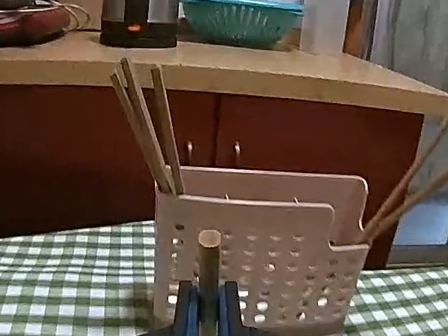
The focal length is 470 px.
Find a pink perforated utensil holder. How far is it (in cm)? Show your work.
Pixel: (294, 258)
Opposite edges: (154, 248), (364, 261)
Span in the image = √((364 - 154)² + (261 - 248)²) = 210 px
True span ≈ 17.8 cm
Depth = focal length × true span / span in the image = 470 × 17.8 / 210 = 39.8 cm
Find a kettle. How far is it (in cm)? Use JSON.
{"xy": [140, 10], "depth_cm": 77.2}
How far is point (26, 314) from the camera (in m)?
0.40
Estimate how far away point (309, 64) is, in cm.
83.9
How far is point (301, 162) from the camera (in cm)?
75.4
